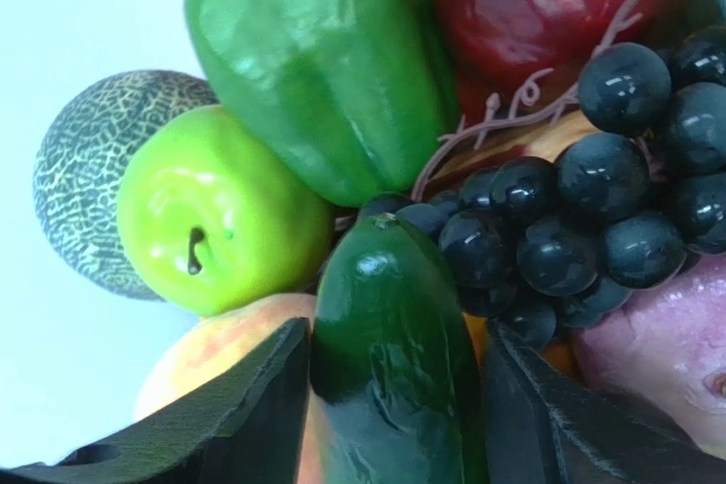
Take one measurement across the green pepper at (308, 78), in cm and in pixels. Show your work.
Actual size ≈ 6.8 cm
Edge pixels: (233, 113), (434, 21)
Apparent size = sqrt((434 - 233)^2 + (113 - 21)^2) = 221 px
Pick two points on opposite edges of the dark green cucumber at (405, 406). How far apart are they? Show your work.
Actual size ≈ 3.3 cm
Edge pixels: (325, 414), (480, 400)
Apparent size = sqrt((480 - 325)^2 + (414 - 400)^2) = 156 px
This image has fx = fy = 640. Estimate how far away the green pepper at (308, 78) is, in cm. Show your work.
Depth = focal length * actual size / apparent size = 640 * 6.8 / 221 = 19.7 cm
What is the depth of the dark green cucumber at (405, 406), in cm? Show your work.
Depth = focal length * actual size / apparent size = 640 * 3.3 / 156 = 13.5 cm
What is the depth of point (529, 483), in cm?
9.8
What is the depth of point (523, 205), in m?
0.138
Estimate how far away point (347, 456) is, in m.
0.139
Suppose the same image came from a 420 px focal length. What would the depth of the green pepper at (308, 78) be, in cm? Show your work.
Depth = focal length * actual size / apparent size = 420 * 6.8 / 221 = 12.9 cm
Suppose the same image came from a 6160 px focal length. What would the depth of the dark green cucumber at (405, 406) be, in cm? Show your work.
Depth = focal length * actual size / apparent size = 6160 * 3.3 / 156 = 130.3 cm
